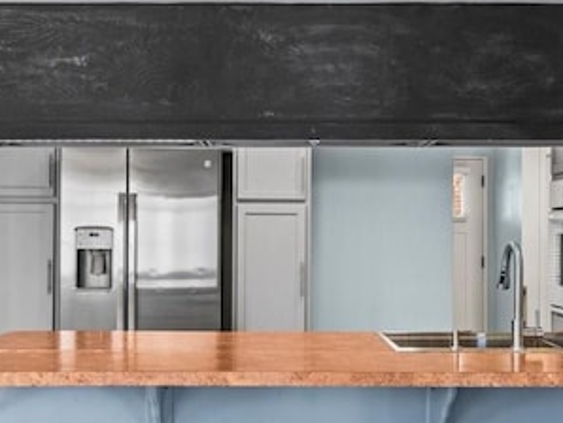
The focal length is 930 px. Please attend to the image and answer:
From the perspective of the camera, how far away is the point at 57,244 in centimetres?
530

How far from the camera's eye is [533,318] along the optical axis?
554 centimetres

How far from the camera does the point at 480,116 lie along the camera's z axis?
3.24m

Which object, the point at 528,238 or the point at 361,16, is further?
the point at 528,238

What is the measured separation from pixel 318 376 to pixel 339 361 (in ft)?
0.75

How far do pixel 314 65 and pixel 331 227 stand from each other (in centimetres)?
263

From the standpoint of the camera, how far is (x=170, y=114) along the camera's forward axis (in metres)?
3.23

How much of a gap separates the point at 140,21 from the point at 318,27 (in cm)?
62

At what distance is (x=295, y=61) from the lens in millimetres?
3255

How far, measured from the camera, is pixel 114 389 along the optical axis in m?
3.16

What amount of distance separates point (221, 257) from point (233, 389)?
2273 mm

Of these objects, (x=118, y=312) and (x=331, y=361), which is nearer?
(x=331, y=361)

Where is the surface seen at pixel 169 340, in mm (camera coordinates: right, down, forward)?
(-431, 497, 3546)

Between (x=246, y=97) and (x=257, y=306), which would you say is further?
(x=257, y=306)

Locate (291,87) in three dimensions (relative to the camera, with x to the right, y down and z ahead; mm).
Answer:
(35, -427, 3248)

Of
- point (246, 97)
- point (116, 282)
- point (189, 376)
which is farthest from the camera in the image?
point (116, 282)

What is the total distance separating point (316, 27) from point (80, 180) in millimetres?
2361

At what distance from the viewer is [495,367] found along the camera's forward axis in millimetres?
2858

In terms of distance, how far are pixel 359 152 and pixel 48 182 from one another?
1.92m

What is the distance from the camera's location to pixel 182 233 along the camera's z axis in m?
5.18

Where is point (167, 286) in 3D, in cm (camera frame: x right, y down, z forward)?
(-64, 42, 518)

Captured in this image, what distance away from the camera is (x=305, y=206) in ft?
18.0

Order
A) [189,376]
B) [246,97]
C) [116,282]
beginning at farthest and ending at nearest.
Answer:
[116,282]
[246,97]
[189,376]
